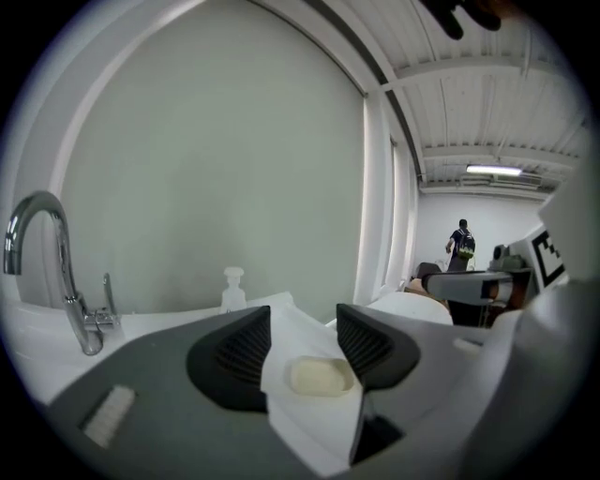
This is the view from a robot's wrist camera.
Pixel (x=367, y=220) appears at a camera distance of 100.5 centimeters.
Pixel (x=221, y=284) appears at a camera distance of 41.1 centimeters.
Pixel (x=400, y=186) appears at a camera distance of 162.0 centimeters.
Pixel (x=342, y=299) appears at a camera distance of 94.4 centimeters.
